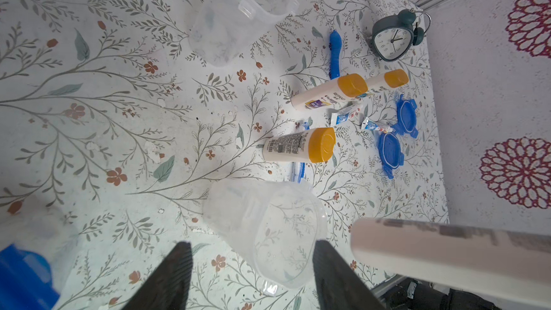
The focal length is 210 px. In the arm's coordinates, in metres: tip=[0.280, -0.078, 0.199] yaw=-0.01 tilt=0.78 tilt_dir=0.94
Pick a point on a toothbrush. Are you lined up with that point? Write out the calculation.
Toothbrush: pixel (334, 54)
Spot straight below the gripper: (179, 196)
Offset right in the image: about 0.280 m
Offset up in the image: about 0.238 m
Image right, in the arm's axes = (cos(yaw), sin(yaw)) = (cos(-0.01), sin(-0.01)) = (1.000, -0.010)
Image up, in the arm's axes = (-sin(yaw), cos(yaw)) = (0.010, 1.000)
Move = offset right * image right + offset up * image up = 0.280 * (1.000, -0.010) + 0.238 * (0.010, 1.000) = (0.282, 0.235) m
New position = tip + move = (0.280, -0.078) + (0.282, 0.235) = (0.562, 0.157) m
Length of the move = sqrt(0.282^2 + 0.235^2) = 0.367 m
Lined up (within 0.02 m)? 0.367 >= 0.02, so no
